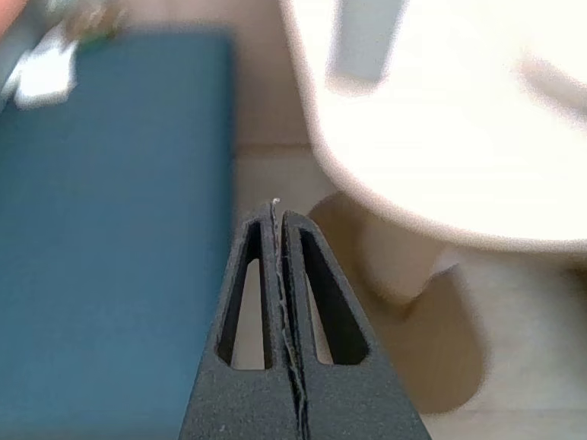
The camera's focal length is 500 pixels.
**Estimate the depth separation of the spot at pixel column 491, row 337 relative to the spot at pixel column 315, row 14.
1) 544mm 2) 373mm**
1)

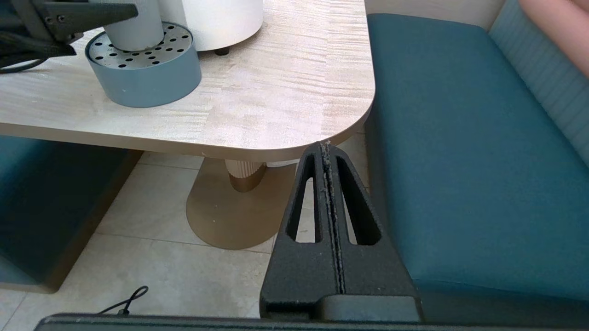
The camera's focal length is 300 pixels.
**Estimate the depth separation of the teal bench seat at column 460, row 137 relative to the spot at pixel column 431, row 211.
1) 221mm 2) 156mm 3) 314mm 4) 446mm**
2)

